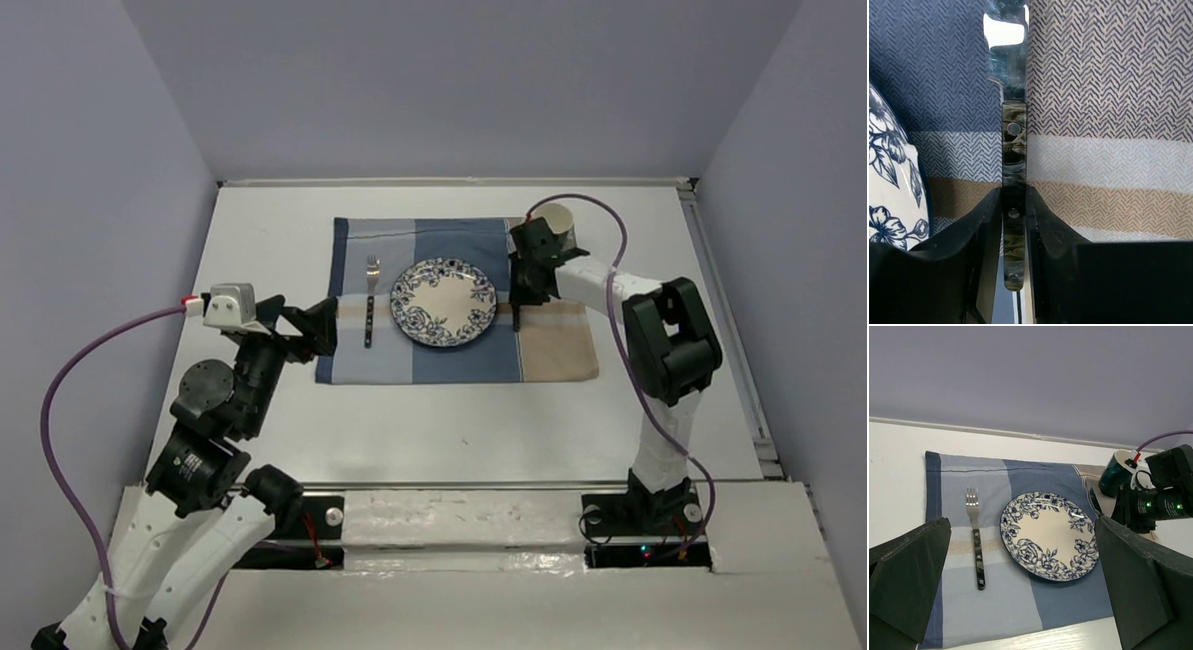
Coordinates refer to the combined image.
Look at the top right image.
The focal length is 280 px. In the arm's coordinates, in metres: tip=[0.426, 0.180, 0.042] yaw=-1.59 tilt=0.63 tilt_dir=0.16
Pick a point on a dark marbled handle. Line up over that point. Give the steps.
Dark marbled handle: at (1012, 126)
Spot straight below the gripper: (1014, 192)
Offset right in the picture ≈ 0.002 m
Offset up in the picture ≈ 0.037 m
Picture right, in the arm's axes = (cos(yaw), sin(yaw)) = (cos(-1.59), sin(-1.59)) = (-0.019, -1.000)
Picture up, in the arm's axes = (-sin(yaw), cos(yaw)) = (1.000, -0.019)
Move = offset right × picture right + offset up × picture up = 0.002 × (-0.019, -1.000) + 0.037 × (1.000, -0.019) = (0.037, -0.003) m
Goal = tip + move = (0.426, 0.180) + (0.037, -0.003) = (0.463, 0.177) m
Distance to move = √(0.037² + (-0.003)²) = 0.037 m
Already lined up (within 0.02 m)? 0.037 ≥ 0.02, so no
